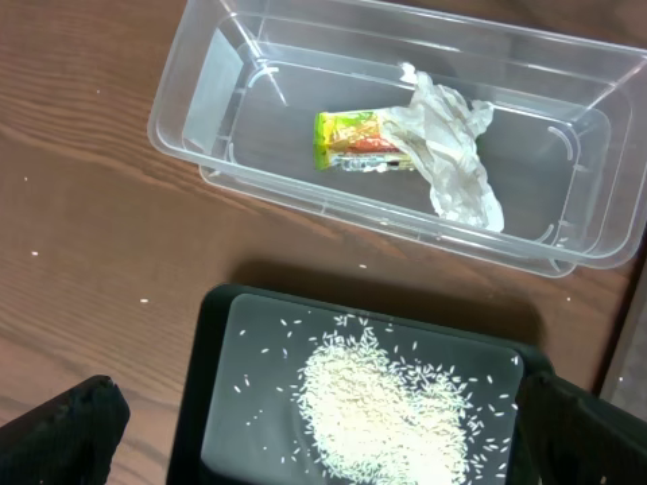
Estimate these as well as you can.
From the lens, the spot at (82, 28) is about 45.6 centimeters away.
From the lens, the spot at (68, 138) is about 44.3 centimeters away.
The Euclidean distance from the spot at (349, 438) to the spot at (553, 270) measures 21.3 centimeters.
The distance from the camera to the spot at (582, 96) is 32.2 centimeters.
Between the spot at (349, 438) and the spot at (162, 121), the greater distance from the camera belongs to the spot at (349, 438).
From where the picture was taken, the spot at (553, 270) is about 34.9 centimeters away.
